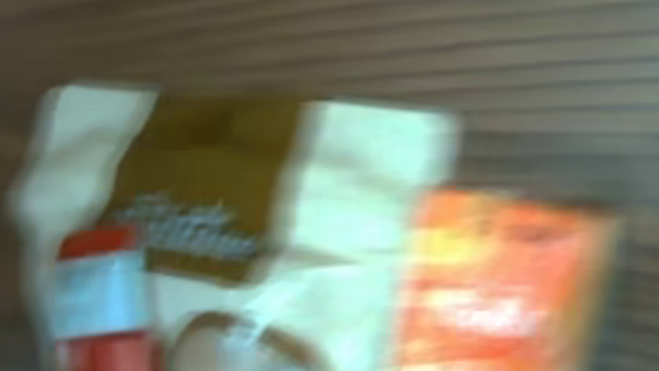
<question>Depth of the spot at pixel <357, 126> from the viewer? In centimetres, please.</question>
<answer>25.6</answer>
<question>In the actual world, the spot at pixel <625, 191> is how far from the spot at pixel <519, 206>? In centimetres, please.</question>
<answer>3.3</answer>
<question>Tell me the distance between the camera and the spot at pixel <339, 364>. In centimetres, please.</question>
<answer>24.7</answer>
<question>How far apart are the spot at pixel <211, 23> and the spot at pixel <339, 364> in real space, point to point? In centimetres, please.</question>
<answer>12.3</answer>
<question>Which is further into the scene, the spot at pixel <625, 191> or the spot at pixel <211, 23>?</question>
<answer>spot at pixel <211, 23></answer>
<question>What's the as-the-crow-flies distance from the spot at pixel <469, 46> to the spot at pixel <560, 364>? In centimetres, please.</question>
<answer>9.7</answer>
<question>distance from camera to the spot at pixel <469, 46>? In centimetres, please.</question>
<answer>24.0</answer>
